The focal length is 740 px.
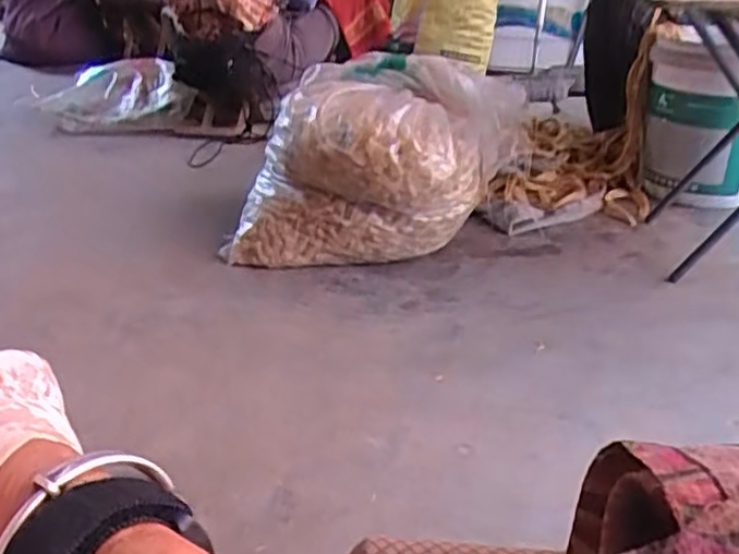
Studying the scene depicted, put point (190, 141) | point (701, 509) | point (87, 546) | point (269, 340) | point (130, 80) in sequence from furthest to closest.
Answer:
1. point (130, 80)
2. point (190, 141)
3. point (269, 340)
4. point (701, 509)
5. point (87, 546)

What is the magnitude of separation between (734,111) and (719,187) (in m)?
0.171

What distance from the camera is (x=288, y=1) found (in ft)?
7.703

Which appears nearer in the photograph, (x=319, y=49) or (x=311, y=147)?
(x=311, y=147)

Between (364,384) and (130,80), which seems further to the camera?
(130,80)

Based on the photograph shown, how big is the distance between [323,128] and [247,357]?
0.469 m

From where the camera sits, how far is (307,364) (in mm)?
1084

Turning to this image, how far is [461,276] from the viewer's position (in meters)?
1.391

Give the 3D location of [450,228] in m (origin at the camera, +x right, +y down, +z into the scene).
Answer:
(0.160, -0.095, 1.458)

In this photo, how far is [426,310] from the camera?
130.1cm

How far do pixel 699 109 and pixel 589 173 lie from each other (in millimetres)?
293

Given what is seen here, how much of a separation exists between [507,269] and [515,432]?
49.8 cm

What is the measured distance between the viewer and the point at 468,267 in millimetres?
1445

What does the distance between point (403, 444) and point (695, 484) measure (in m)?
0.782

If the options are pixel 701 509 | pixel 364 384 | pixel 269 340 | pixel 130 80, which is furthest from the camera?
pixel 130 80

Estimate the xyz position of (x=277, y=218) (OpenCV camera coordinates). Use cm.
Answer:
(-18.2, -11.5, 145.9)

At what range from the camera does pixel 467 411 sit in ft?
3.311

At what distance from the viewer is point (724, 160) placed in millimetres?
1566

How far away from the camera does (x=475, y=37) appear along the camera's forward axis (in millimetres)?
2448

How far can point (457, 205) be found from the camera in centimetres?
141.7

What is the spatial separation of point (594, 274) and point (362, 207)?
0.460 m

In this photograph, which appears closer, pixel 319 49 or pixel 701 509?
pixel 701 509

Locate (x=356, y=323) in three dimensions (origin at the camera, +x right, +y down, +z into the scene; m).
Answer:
(-0.021, 0.079, 1.269)
